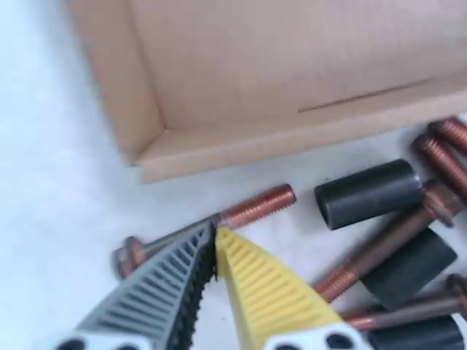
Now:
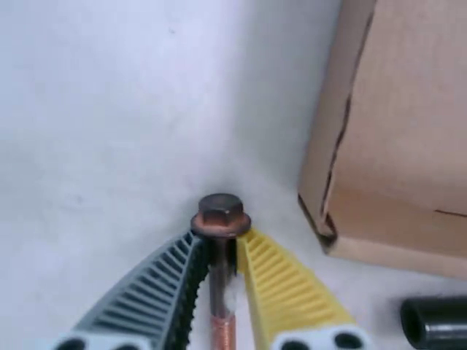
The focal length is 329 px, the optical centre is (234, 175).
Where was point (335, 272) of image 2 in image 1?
[240, 184]
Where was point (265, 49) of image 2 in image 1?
out of view
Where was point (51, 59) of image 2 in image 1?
out of view
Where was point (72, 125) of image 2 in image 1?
out of view
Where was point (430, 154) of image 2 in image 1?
[281, 37]
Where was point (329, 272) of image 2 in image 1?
[235, 186]
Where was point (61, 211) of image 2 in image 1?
out of view
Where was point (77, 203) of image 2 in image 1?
out of view
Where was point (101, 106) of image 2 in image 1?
out of view
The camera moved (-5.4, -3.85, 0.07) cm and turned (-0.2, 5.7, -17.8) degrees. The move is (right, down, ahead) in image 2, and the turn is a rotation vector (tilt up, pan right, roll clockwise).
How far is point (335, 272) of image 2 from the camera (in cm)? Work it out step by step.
Same point in image 1: (240, 184)
Lens distortion: small
Without the rotation = (240, 184) rotated by (0.2, -5.7, 17.8) degrees = (205, 179)
Disparity in x = 205 - 335 = -130 px
Pixels from centre = 205 - 234 = -29 px
Depth = (focal length * move right - pixels from centre * move ahead) / disparity = (329 * (-5.4) - (-29) * 0.07) / (-130) = (-1776.6 - (-2.03)) / (-130) = -1774.57 / (-130) = 13.7 cm
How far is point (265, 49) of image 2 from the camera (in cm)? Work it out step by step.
Same point in image 1: out of view, so can't triangulate
Estimated depth ~ 11.7 cm
